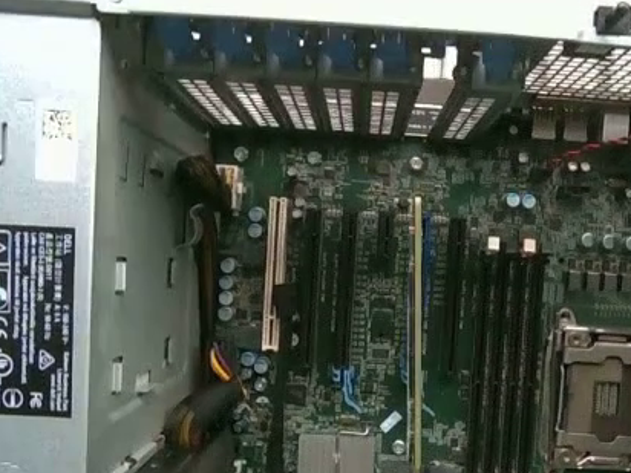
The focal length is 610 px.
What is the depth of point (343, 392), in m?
0.34
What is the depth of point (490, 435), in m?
0.35
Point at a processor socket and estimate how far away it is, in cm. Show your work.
Position in the image: (608, 398)
Edge pixels: (601, 469), (610, 330)
Size in pixels = sqrt((610 - 601)**2 + (469 - 330)**2) = 139 px
Actual size ~ 8.2 cm
Depth = focal length * actual size / size in pixels = 610 * 8.2 / 139 = 36.0 cm
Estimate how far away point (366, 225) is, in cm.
34.7
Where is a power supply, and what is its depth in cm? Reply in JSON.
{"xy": [2, 316], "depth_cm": 20.1}
